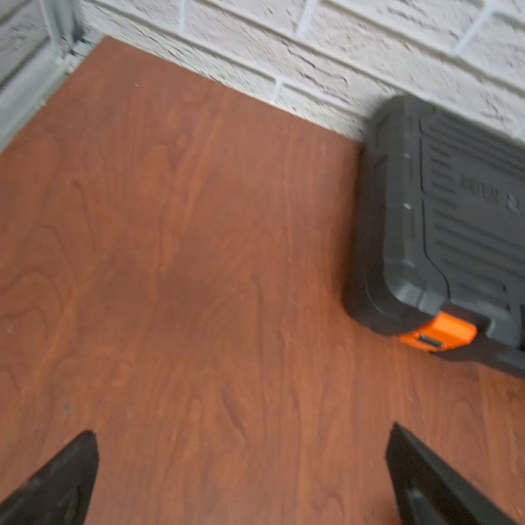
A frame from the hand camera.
teleop check: sideways distance from claw to the orange latch at (448,332)?
A) left 17 centimeters B) right 17 centimeters
B

Teleop check — nudging the hand 8 centimeters forward, would it still be short of the orange latch at (448,332)?
A) No B) Yes
B

